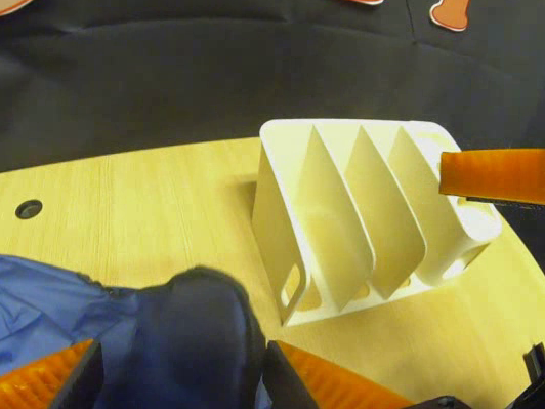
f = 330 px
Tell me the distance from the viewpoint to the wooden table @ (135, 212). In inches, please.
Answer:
About 22 in.
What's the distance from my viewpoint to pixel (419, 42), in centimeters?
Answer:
About 63 cm.
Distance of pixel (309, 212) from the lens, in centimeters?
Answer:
About 57 cm.
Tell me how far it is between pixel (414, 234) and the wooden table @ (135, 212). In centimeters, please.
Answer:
About 46 cm.
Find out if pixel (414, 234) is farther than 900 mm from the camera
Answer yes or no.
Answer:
No.
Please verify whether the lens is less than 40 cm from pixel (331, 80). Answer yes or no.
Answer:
No.
